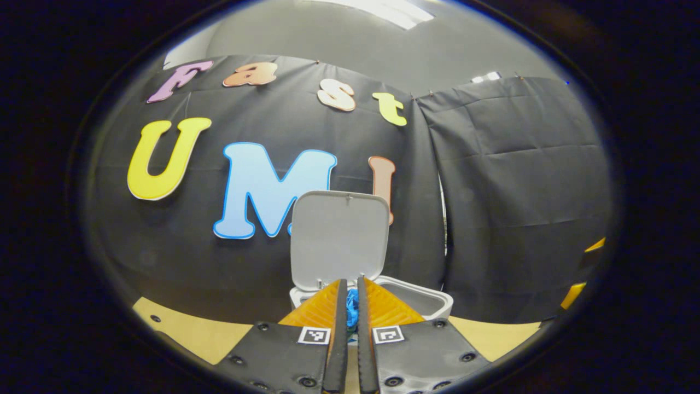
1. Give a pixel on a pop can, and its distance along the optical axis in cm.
no pop can in this image
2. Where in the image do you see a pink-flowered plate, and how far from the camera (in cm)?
not in this picture
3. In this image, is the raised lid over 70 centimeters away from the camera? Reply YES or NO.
NO
